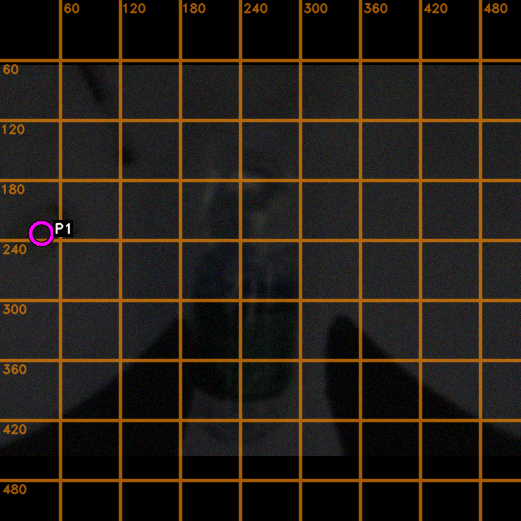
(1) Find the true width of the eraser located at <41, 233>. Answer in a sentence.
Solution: Edge to edge, the eraser located at <41, 233> spans 2 centimetres.
